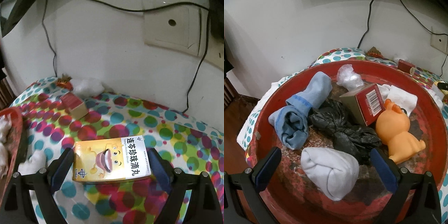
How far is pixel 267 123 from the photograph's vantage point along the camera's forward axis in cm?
15.3

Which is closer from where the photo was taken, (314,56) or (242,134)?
(242,134)

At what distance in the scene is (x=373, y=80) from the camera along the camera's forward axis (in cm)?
24.3

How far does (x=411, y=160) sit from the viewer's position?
114 millimetres

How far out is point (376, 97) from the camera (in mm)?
134

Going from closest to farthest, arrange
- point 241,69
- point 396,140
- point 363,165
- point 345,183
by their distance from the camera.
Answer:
point 345,183 → point 396,140 → point 363,165 → point 241,69

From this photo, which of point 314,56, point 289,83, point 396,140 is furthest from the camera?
point 314,56

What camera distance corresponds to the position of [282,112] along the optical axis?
0.413 ft

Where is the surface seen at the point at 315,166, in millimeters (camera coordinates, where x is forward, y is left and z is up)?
(86, 18, -49)

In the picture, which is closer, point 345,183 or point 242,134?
point 345,183

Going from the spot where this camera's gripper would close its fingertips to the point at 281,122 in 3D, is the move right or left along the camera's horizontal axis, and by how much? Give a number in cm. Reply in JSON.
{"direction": "left", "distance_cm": 5.7}

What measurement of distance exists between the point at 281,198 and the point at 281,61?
2.270ft

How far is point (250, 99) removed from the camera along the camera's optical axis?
1234 millimetres

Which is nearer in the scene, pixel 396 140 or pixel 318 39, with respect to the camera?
pixel 396 140

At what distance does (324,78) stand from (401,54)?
0.339m

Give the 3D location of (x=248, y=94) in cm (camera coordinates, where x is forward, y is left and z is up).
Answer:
(118.9, 131.7, 29.4)

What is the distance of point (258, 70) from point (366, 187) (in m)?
1.018

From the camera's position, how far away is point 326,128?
0.134 m

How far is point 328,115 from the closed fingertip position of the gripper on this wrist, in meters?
0.038

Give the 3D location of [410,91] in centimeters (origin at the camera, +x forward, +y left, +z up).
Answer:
(19.4, -16.9, 4.7)

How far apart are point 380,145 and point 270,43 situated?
727mm

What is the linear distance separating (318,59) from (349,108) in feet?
0.935

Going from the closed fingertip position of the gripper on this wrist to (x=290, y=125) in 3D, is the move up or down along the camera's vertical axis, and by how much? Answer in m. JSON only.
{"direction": "up", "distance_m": 0.023}

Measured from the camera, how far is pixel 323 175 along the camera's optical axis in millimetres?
78

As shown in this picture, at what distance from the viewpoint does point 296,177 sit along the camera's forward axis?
0.375ft

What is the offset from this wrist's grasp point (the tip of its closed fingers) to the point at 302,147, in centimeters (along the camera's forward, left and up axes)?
(1.6, 3.7, -1.2)

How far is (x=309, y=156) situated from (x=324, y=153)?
1.5cm
